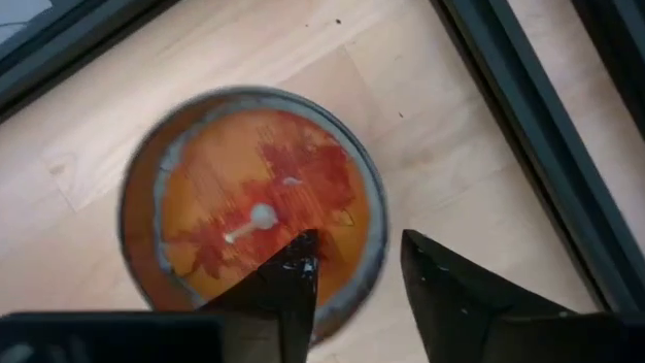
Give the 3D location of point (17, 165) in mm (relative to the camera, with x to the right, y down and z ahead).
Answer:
(-165, -9, 179)

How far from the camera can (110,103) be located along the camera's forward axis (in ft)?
0.572

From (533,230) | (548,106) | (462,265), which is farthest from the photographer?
(533,230)

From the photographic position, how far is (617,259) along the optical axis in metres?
0.160

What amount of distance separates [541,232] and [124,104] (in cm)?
22.9

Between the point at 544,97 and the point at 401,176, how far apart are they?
2.92 inches

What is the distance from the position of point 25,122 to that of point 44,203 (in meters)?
0.044

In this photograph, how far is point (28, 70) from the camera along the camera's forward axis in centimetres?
16.5

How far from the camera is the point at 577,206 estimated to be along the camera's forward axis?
0.520ft

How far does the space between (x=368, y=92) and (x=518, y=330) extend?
0.459 ft

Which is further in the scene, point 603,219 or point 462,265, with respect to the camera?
point 603,219

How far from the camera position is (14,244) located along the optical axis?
183mm

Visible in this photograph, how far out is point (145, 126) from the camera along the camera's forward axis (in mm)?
175

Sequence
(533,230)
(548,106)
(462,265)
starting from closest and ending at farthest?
(462,265), (548,106), (533,230)

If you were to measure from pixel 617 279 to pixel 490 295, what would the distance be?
0.501 feet

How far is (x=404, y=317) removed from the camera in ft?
0.588

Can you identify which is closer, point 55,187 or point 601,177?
point 601,177

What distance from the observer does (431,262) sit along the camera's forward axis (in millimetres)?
78

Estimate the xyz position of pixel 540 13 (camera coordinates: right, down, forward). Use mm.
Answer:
(105, -80, 159)

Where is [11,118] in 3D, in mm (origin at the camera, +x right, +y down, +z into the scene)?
(-165, -34, 177)

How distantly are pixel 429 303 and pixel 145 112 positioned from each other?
6.48 inches

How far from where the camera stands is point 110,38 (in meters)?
0.170
